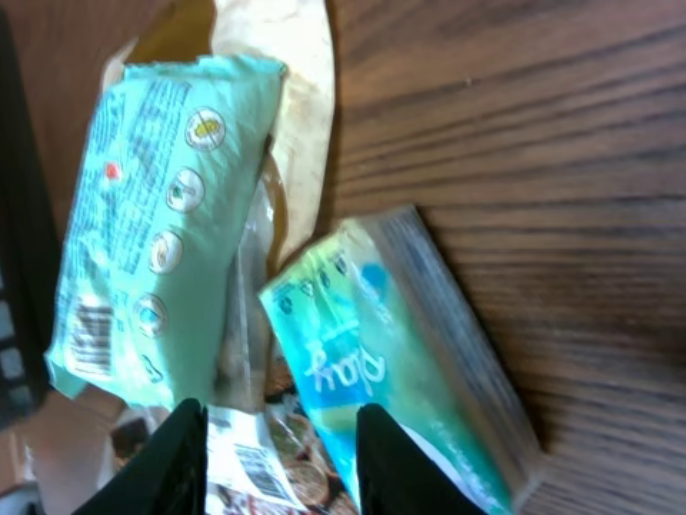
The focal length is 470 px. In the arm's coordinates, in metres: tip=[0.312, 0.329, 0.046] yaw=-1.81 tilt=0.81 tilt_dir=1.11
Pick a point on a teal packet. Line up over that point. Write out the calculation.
Teal packet: at (373, 321)
Spot straight below the gripper: (376, 376)
Error right in the image: about -0.002 m
Error up in the image: about 0.014 m
Image right, in the arm's axes = (cos(yaw), sin(yaw)) = (cos(-1.81), sin(-1.81)) = (-0.237, -0.972)
Image up, in the arm's axes = (-sin(yaw), cos(yaw)) = (0.972, -0.237)
Move = error right * image right + error up * image up = -0.002 * (-0.237, -0.972) + 0.014 * (0.972, -0.237) = (0.014, -0.001) m
New position = tip + move = (0.312, 0.329) + (0.014, -0.001) = (0.326, 0.328) m
Length of the move = sqrt(0.014^2 + (-0.001)^2) = 0.014 m
Already lined up (within 0.02 m)? 0.014 < 0.02, so yes
